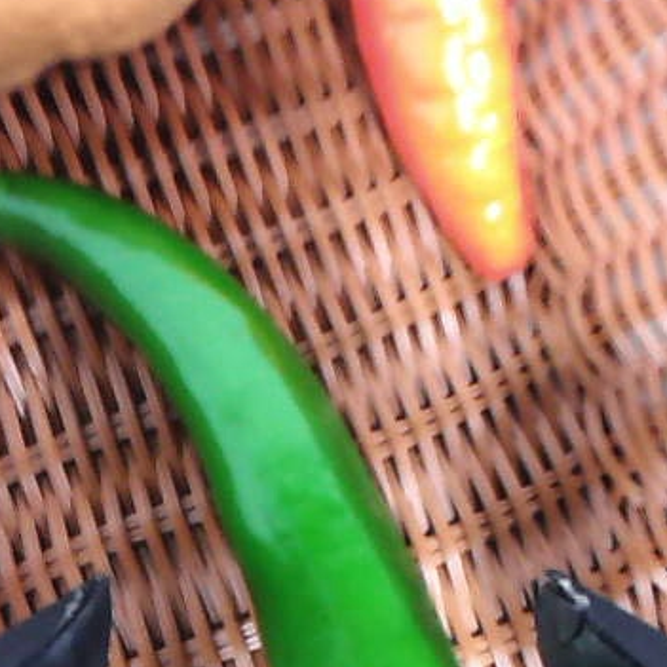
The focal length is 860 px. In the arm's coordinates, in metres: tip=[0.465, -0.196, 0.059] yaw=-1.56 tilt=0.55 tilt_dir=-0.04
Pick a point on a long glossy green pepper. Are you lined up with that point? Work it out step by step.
Long glossy green pepper: at (297, 523)
Going straight down, the gripper lands at: (327, 603)
Gap right in the picture ~ -0.005 m
Gap up in the picture ~ 0.013 m
Picture right, in the arm's axes = (cos(yaw), sin(yaw)) = (cos(-1.56), sin(-1.56)) = (0.011, -1.000)
Picture up, in the arm's axes = (-sin(yaw), cos(yaw)) = (1.000, 0.011)
Move = gap right * picture right + gap up * picture up = -0.005 * (0.011, -1.000) + 0.013 * (1.000, 0.011) = (0.013, 0.005) m
Goal = tip + move = (0.465, -0.196) + (0.013, 0.005) = (0.478, -0.191) m
Length of the move = sqrt(0.013**2 + 0.005**2) = 0.014 m
Lined up (within 0.02 m)? 0.014 < 0.02, so yes
